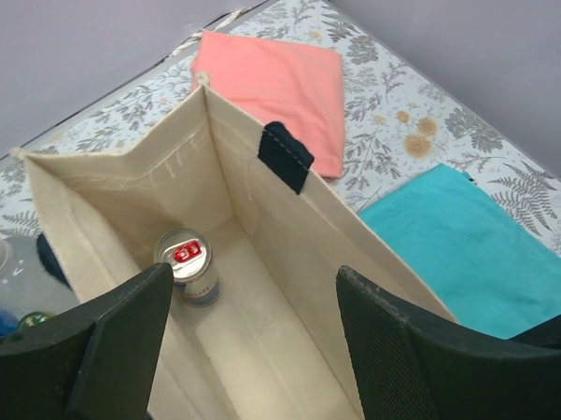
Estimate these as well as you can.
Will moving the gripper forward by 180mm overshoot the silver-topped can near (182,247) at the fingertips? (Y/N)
Y
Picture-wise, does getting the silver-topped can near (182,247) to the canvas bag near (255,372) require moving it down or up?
Down
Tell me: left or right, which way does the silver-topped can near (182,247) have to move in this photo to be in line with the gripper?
Right
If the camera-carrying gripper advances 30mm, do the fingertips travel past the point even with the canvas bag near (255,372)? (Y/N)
N
